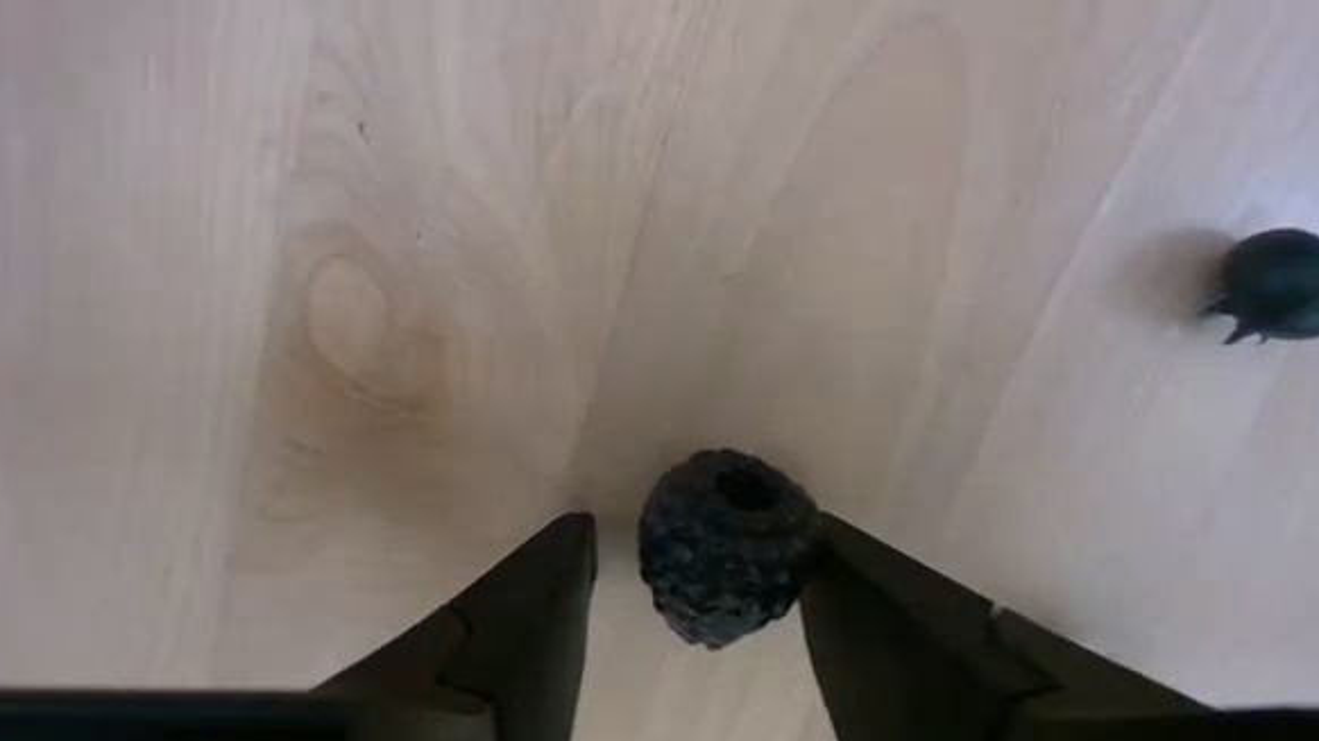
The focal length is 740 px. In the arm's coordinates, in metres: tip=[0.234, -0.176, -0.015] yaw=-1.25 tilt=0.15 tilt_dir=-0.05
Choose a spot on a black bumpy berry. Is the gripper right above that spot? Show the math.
Black bumpy berry: pixel (724, 549)
Where the gripper would land: (672, 543)
Offset right in the image ≈ 0.002 m
Offset up in the image ≈ 0.009 m
Image right, in the arm's axes = (cos(yaw), sin(yaw)) = (cos(-1.25), sin(-1.25)) = (0.315, -0.949)
Image up, in the arm's axes = (-sin(yaw), cos(yaw)) = (0.949, 0.315)
Move = offset right × image right + offset up × image up = 0.002 × (0.315, -0.949) + 0.009 × (0.949, 0.315) = (0.009, 0.001) m
New position = tip + move = (0.234, -0.176) + (0.009, 0.001) = (0.243, -0.175) m
Length of the move = √(0.009² + 0.001²) = 0.009 m
Lined up (within 0.02 m)? 0.009 < 0.02, so yes
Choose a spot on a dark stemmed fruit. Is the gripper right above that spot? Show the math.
Dark stemmed fruit: pixel (1279, 284)
Where the gripper would land: (672, 543)
Offset right in the image ≈ 0.077 m
Offset up in the image ≈ 0.039 m
Image right, in the arm's axes = (cos(yaw), sin(yaw)) = (cos(-1.25), sin(-1.25)) = (0.315, -0.949)
Image up, in the arm's axes = (-sin(yaw), cos(yaw)) = (0.949, 0.315)
Move = offset right × image right + offset up × image up = 0.077 × (0.315, -0.949) + 0.039 × (0.949, 0.315) = (0.061, -0.061) m
New position = tip + move = (0.234, -0.176) + (0.061, -0.061) = (0.295, -0.237) m
Length of the move = √(0.061² + (-0.061)²) = 0.086 m
Lined up (within 0.02 m)? 0.086 ≥ 0.02, so no
